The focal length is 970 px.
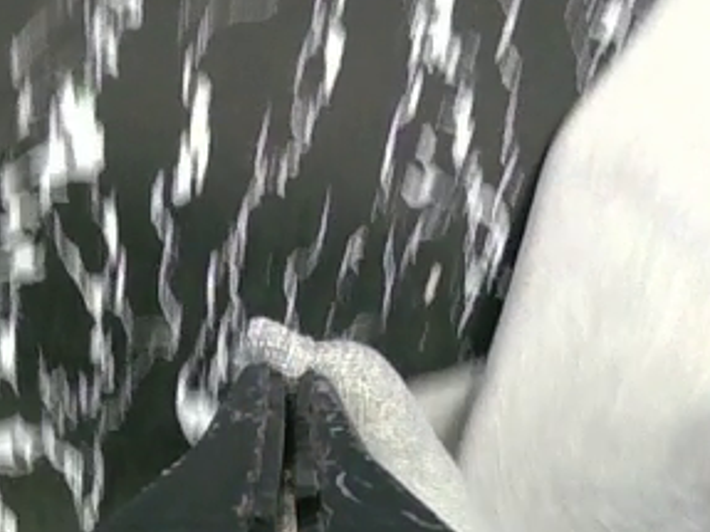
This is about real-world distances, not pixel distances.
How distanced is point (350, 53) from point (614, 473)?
0.760 feet

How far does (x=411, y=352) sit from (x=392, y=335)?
0.012 meters

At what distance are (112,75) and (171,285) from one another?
104 millimetres

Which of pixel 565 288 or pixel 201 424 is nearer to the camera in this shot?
pixel 201 424

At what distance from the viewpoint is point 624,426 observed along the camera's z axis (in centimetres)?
43.2

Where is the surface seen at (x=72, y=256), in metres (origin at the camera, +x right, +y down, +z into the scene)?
(-0.120, -0.004, 0.405)

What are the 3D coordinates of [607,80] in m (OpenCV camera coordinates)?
(0.131, -0.097, 0.509)

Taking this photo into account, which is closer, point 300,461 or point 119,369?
point 300,461

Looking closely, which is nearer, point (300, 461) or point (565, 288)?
point (300, 461)

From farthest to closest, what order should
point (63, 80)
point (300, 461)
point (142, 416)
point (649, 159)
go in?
1. point (649, 159)
2. point (63, 80)
3. point (142, 416)
4. point (300, 461)

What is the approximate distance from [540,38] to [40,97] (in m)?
0.254

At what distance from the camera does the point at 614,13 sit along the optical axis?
52.6cm

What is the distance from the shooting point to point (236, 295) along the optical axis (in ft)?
1.372

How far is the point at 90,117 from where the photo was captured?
1.401ft

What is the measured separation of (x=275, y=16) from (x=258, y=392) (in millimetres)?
368

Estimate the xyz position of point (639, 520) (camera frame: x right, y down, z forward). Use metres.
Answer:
(0.122, 0.109, 0.418)

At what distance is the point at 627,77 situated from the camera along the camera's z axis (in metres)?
0.512

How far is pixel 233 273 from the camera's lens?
0.421 meters

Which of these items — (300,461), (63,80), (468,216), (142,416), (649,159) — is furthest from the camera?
(649,159)

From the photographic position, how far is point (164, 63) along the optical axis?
445 mm

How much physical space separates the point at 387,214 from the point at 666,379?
0.490 feet

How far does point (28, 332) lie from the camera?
0.389m

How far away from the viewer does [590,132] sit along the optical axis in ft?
1.624
